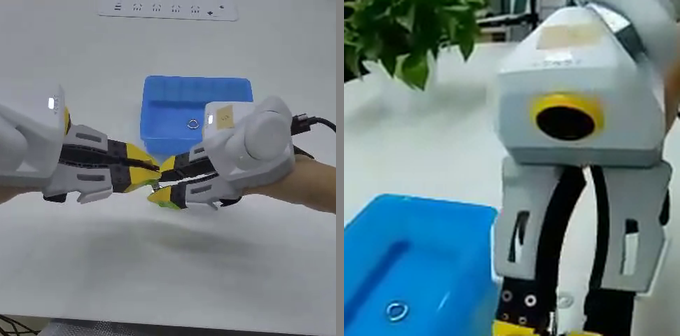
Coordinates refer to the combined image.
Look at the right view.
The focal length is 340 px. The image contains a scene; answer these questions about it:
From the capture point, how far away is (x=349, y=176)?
0.459m

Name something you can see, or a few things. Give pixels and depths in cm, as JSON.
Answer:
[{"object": "potted plant", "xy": [405, 23], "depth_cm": 53.4}]

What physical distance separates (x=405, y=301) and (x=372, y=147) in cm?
36.9

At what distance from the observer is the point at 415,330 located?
0.723ft

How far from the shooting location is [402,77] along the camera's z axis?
62.4 centimetres

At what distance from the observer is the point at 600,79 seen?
4.49 inches

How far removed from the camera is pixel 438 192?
0.400 m

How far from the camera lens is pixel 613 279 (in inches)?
5.48

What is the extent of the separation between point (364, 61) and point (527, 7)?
1.514 metres

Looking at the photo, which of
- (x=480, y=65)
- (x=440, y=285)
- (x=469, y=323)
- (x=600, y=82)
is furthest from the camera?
(x=480, y=65)

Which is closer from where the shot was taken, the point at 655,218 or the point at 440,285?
the point at 655,218

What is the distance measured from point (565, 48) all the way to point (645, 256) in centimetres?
9.5

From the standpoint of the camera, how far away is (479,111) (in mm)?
671

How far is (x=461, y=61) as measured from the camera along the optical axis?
1288mm

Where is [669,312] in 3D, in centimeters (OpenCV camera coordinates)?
(11.5, 10.7, 21.4)

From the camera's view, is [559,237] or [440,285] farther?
[440,285]

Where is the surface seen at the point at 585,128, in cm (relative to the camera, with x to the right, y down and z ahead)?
(2.8, -1.5, 12.9)

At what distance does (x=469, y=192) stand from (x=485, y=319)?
0.606ft
